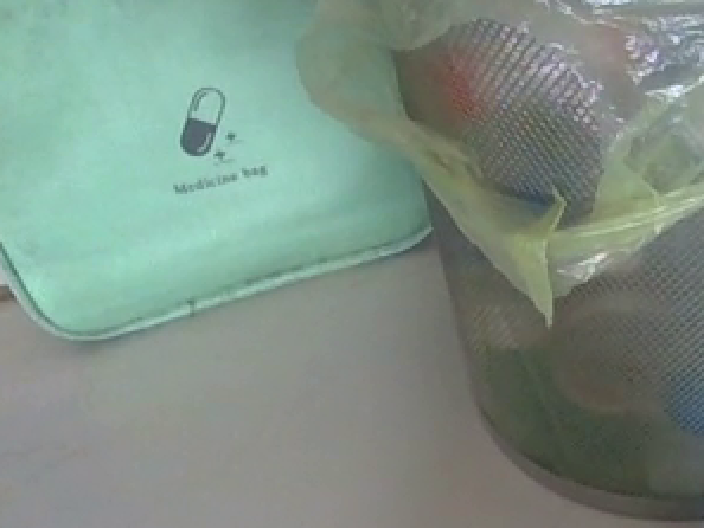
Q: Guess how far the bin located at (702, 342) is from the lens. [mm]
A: 345 mm
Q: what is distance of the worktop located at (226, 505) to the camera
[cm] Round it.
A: 48 cm
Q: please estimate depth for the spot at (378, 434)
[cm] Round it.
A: 50 cm
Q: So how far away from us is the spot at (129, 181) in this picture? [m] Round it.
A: 0.53 m
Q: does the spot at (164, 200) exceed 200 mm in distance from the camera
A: Yep
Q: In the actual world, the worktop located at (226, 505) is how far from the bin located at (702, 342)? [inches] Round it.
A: 10 in
